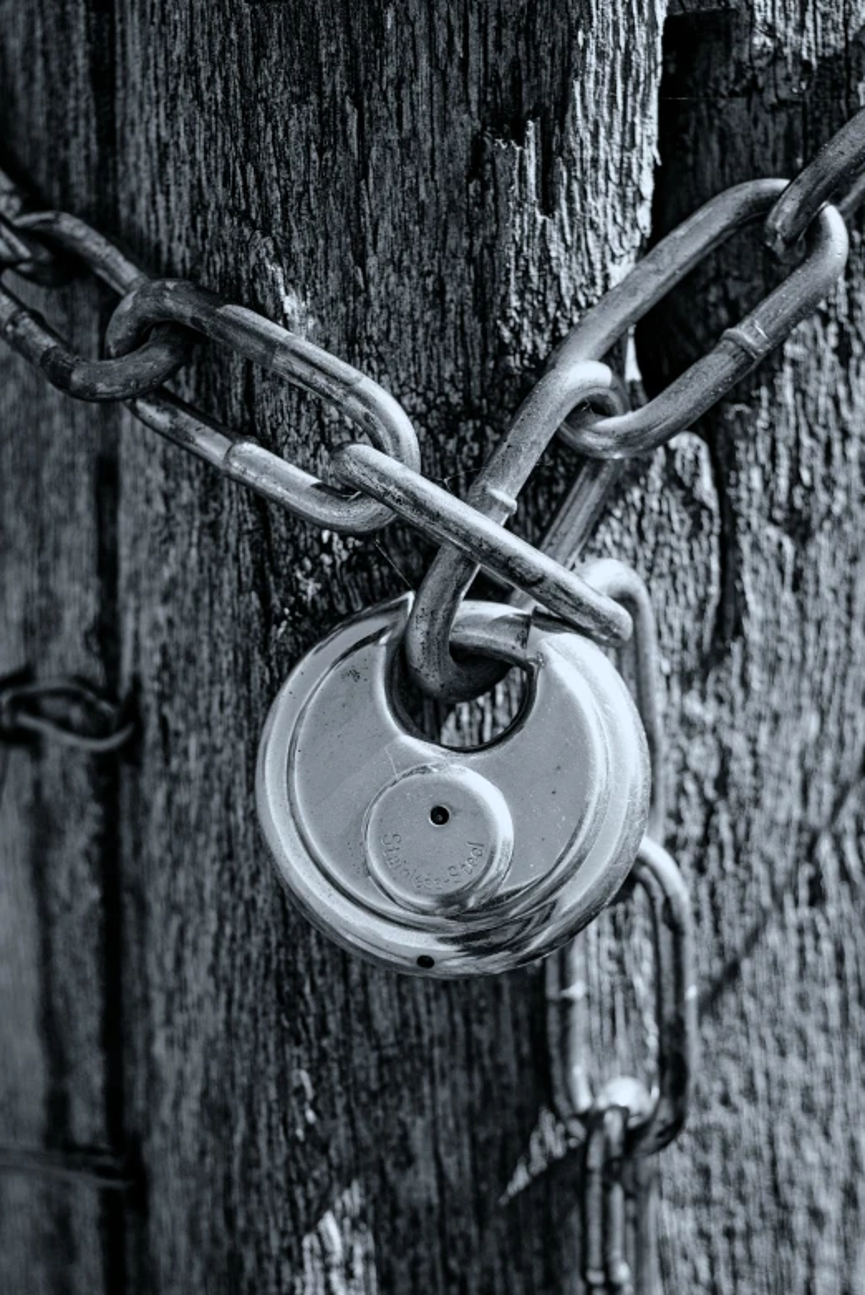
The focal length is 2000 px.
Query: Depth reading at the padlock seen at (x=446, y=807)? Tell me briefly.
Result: Somewhere near 35.4cm.
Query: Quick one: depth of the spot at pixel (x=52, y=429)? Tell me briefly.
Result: 43.2cm.
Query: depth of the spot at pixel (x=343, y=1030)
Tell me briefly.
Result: Looks like 39.7cm.
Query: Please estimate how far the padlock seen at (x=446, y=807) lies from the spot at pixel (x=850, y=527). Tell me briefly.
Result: Straight line: 10.6cm.
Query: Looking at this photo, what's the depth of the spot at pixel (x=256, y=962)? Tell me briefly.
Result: It's roughly 40.2cm from the lens.
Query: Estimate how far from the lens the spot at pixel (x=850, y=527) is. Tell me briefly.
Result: The spot at pixel (x=850, y=527) sits about 39.9cm away.
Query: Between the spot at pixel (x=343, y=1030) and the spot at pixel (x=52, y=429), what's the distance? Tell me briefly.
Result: About 14.4cm apart.
